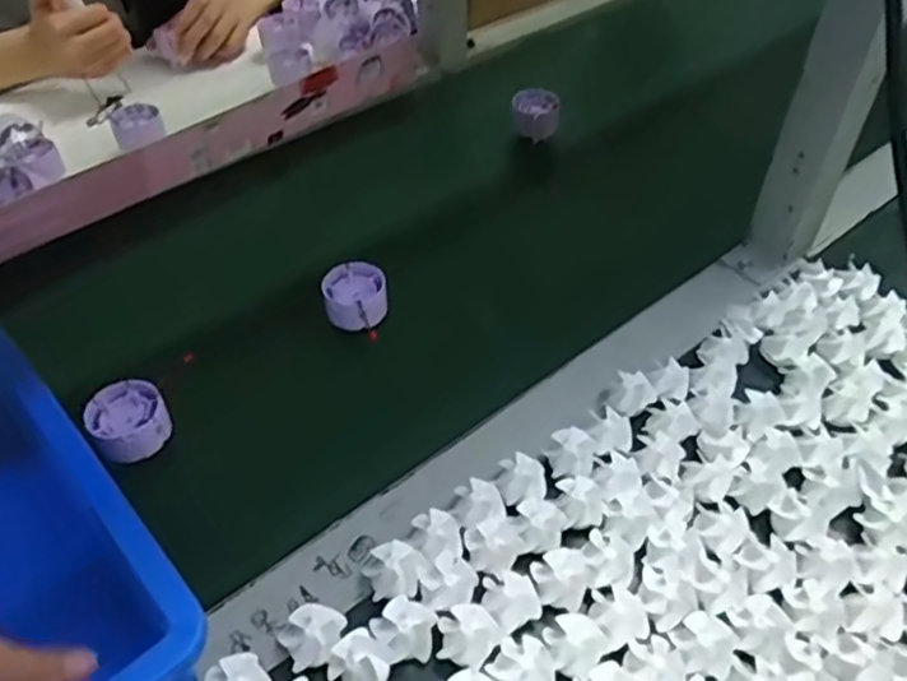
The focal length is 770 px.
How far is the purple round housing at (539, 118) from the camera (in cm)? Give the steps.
Edges: (535, 88), (535, 143)
Actual span ≈ 5.4 cm
Span in pixels = 143 − 88 = 55 px
Depth = focal length × actual span ÷ span in pixels = 770 × 5.4 ÷ 55 = 75.6 cm
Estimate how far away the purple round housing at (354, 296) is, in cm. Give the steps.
Edges: (354, 261), (354, 331)
Actual span ≈ 5.2 cm
Span in pixels = 331 − 261 = 70 px
Depth = focal length × actual span ÷ span in pixels = 770 × 5.2 ÷ 70 = 57.2 cm
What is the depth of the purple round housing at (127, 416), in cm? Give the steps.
Edges: (83, 421), (172, 421)
Actual span ≈ 5.7 cm
Span in pixels = 172 − 83 = 89 px
Depth = focal length × actual span ÷ span in pixels = 770 × 5.7 ÷ 89 = 49.3 cm
